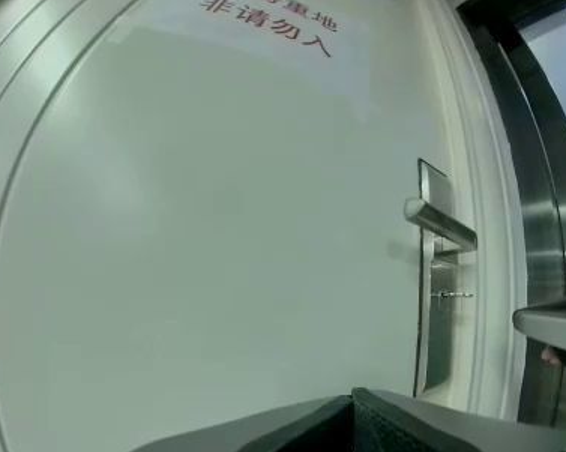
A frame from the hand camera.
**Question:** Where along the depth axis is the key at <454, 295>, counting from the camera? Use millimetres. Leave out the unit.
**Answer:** 241

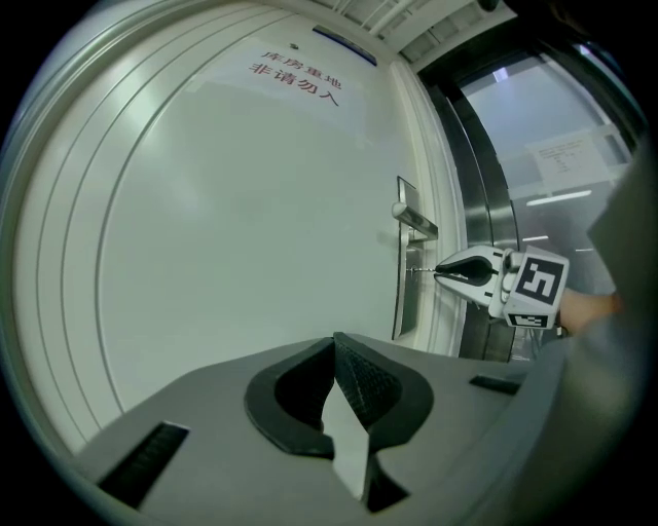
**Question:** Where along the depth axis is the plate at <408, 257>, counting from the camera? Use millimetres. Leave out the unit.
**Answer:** 283

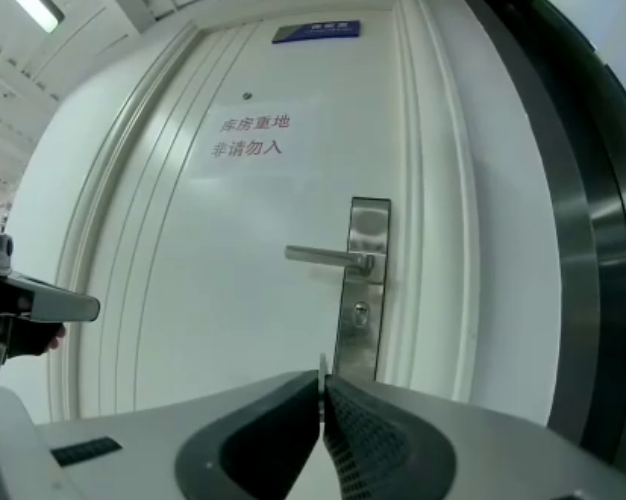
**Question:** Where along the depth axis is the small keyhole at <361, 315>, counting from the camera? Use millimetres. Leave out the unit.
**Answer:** 352

